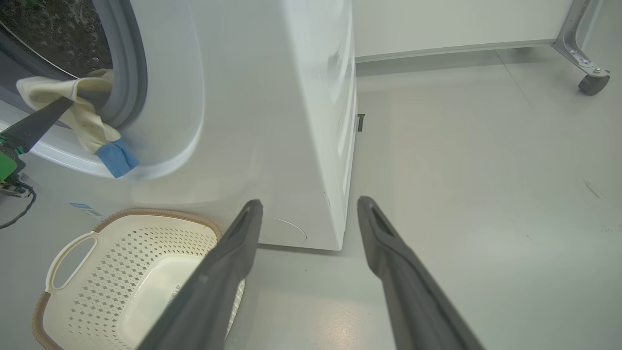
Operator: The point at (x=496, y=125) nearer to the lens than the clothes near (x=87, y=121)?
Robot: No.
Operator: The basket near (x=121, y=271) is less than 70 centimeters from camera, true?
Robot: Yes.
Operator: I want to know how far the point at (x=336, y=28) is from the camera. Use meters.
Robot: About 0.324 meters.
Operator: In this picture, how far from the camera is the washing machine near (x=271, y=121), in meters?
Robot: About 0.237 meters.
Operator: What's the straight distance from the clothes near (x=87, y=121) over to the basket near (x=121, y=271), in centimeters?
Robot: About 33.3 centimeters.
